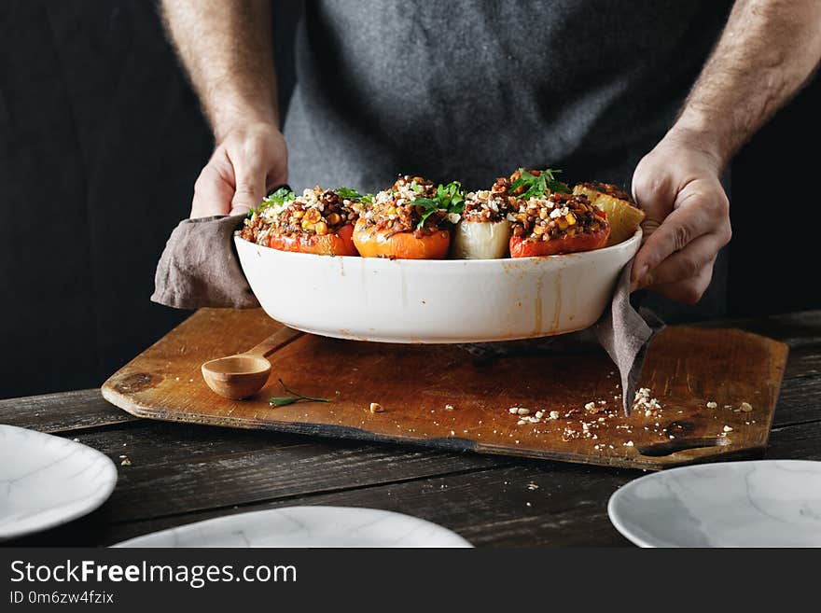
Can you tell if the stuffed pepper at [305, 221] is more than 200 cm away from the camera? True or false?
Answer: false
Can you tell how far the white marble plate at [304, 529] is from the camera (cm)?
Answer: 93.0 cm
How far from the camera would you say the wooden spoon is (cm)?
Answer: 120.9 cm
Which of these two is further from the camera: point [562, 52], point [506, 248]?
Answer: point [562, 52]
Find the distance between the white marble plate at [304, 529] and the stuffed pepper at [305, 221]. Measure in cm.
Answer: 32.3 cm
